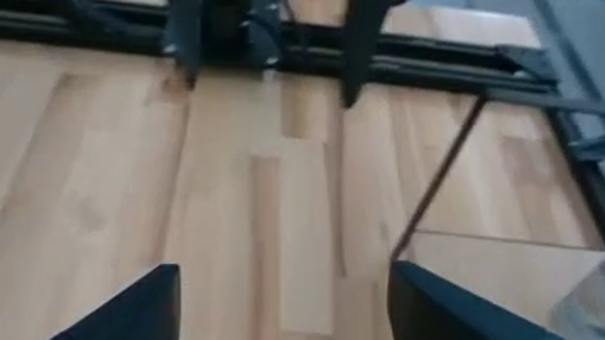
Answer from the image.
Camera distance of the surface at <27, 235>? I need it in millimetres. 411 mm
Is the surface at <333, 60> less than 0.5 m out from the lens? No
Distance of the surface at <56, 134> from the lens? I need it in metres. 0.489 m
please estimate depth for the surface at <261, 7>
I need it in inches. 24.0 in
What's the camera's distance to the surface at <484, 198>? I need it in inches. 21.2 in
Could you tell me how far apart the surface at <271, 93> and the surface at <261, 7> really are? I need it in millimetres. 102 mm
